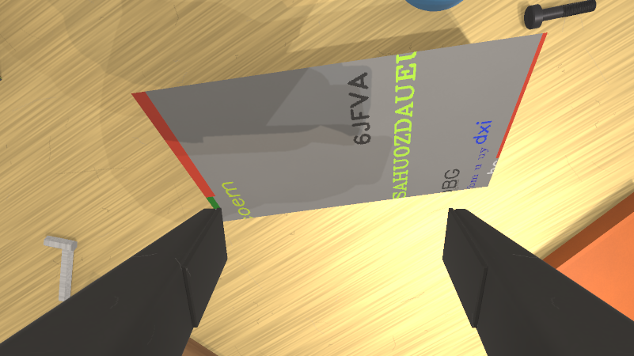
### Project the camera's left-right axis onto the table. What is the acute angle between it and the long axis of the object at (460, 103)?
8 deg

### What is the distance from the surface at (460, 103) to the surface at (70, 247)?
23 cm

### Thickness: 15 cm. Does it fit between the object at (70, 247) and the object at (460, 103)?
no

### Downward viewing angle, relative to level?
79 deg

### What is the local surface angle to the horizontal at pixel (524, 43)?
45 deg

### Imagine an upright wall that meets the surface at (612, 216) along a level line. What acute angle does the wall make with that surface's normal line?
90 deg

